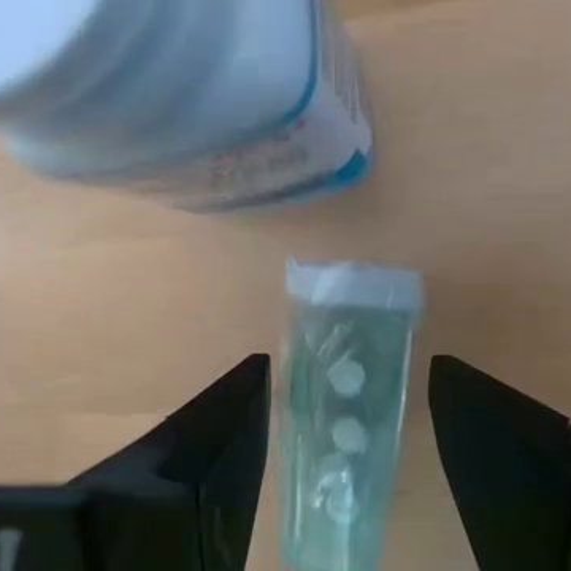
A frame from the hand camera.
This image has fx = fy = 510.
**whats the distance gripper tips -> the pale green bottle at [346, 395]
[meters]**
0.007

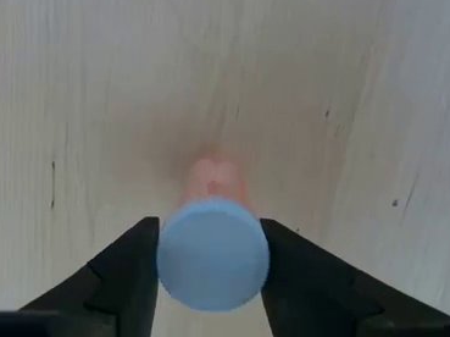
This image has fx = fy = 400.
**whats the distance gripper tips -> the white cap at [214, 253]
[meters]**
0.018

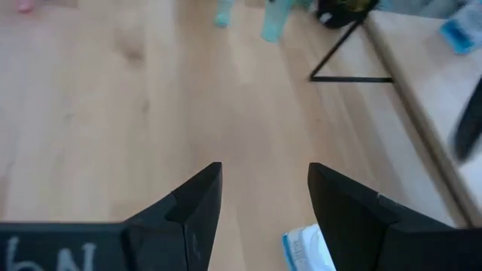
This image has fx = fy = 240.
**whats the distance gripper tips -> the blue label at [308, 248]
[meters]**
0.174

